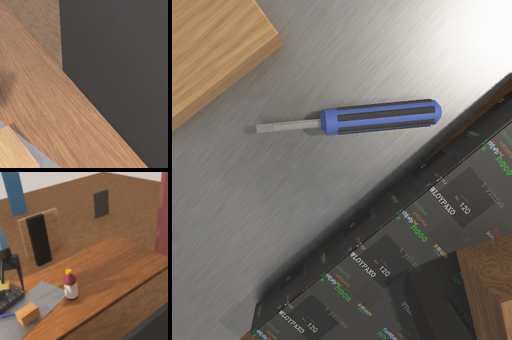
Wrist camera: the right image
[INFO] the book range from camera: 19.7 centimetres
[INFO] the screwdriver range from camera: 19.2 centimetres
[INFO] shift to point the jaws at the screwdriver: Right by 5.2 centimetres, up by 1.2 centimetres
